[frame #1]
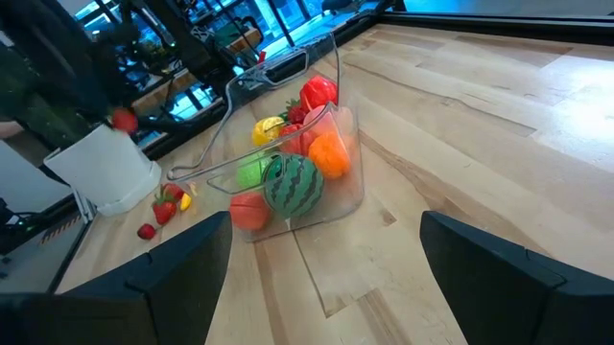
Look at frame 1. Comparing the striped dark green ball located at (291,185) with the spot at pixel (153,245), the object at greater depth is the spot at pixel (153,245).
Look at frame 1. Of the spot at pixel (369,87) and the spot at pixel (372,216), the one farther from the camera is the spot at pixel (369,87).
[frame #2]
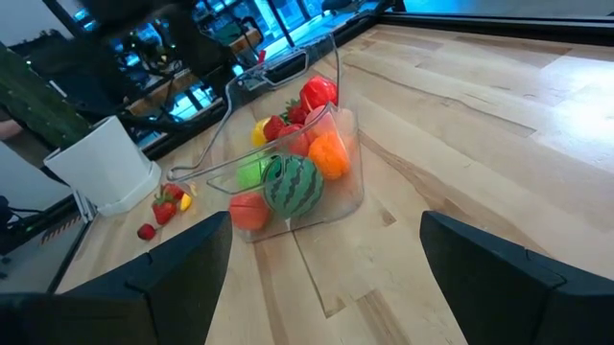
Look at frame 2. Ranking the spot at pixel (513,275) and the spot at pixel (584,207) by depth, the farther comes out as the spot at pixel (584,207).
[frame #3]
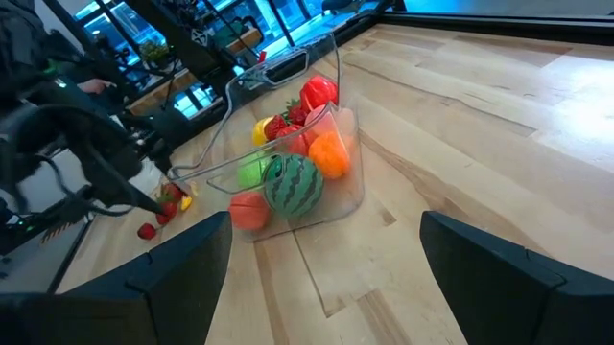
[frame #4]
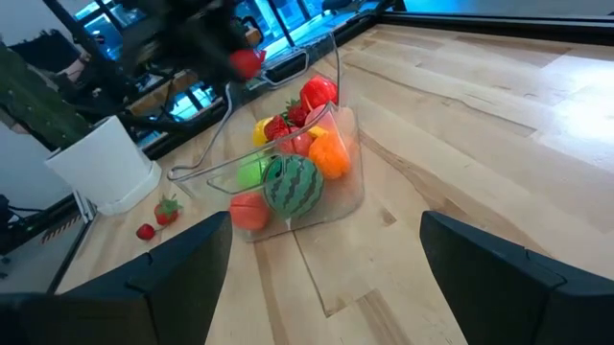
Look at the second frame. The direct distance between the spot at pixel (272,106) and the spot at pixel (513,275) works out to 58.0 centimeters.
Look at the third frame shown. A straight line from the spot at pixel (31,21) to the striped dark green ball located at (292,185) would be 32.0 centimeters long.
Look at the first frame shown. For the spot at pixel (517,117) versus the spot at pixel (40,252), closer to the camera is the spot at pixel (517,117).
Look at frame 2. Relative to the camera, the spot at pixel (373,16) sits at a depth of 70.9 centimeters.
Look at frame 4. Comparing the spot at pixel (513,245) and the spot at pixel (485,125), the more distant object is the spot at pixel (485,125).
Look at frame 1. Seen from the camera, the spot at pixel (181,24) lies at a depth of 58.5 centimeters.
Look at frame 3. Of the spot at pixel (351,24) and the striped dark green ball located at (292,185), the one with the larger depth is the spot at pixel (351,24).
